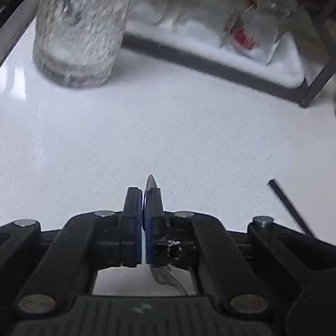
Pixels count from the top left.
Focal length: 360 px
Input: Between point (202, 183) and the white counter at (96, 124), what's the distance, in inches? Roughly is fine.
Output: ~4 inches
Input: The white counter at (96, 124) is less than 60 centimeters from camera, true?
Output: yes
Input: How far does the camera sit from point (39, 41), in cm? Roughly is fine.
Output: 26 centimeters from the camera.
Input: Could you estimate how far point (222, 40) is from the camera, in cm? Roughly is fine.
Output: 37 centimeters from the camera.
